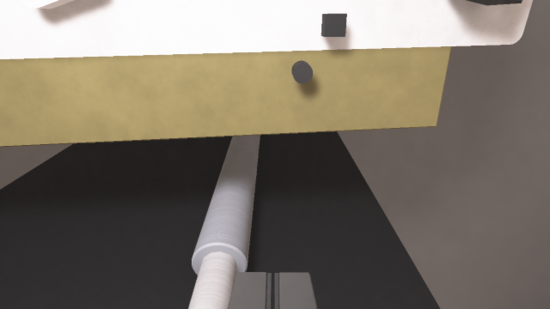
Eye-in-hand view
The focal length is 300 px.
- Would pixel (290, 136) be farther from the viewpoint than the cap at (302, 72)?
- Yes
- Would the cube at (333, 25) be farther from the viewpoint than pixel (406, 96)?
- No
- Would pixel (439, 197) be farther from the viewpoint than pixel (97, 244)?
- Yes
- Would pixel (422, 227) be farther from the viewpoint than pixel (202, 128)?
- Yes
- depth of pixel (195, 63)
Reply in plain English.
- Pixel (195, 63) sits about 14.4 inches away.
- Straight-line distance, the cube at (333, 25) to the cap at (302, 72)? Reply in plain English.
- 2.4 inches or so.
